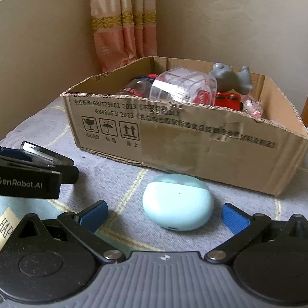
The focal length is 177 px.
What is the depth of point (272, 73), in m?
0.620
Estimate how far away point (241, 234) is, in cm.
6.8
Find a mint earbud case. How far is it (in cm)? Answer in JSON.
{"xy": [178, 201], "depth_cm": 13.3}
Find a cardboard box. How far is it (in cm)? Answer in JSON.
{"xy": [195, 152], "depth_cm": 15.1}
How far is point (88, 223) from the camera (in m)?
0.096
